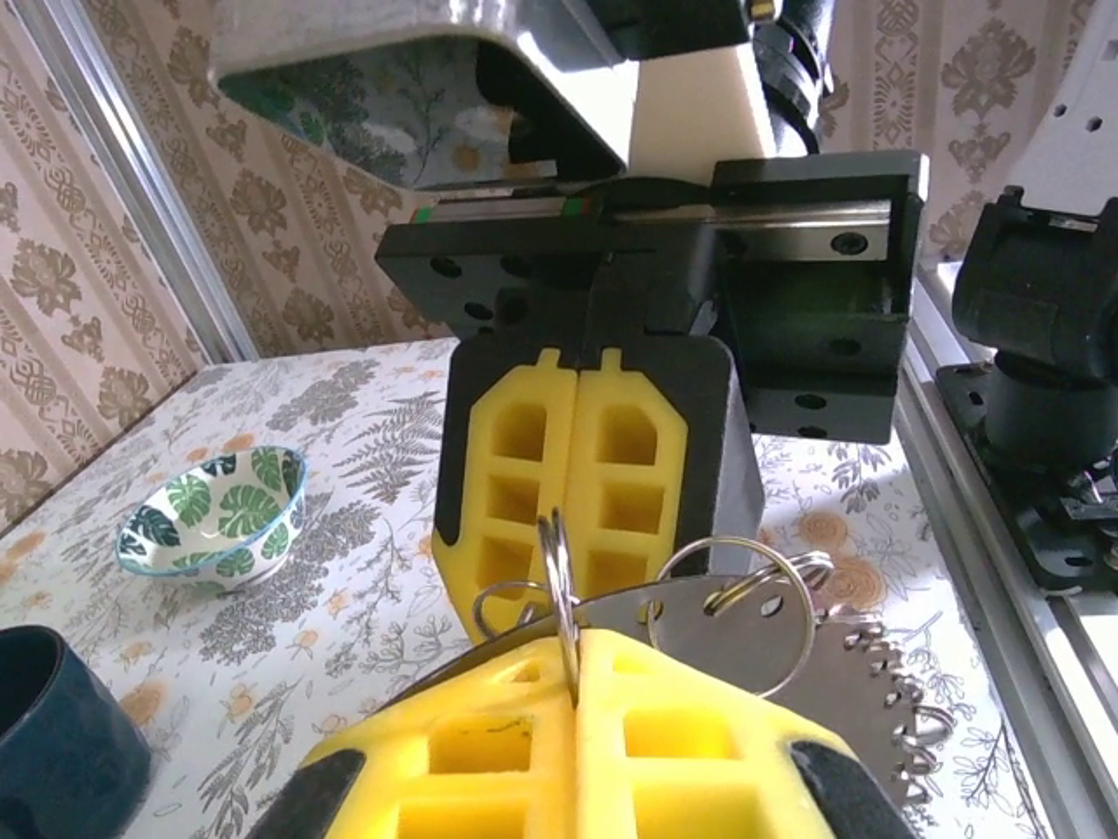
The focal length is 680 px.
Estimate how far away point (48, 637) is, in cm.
31.6
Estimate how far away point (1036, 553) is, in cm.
33.0
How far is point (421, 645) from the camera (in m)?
0.375
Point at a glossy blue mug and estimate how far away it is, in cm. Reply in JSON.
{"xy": [75, 759], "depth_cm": 29.4}
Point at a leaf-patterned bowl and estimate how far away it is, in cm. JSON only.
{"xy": [219, 525], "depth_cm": 48.2}
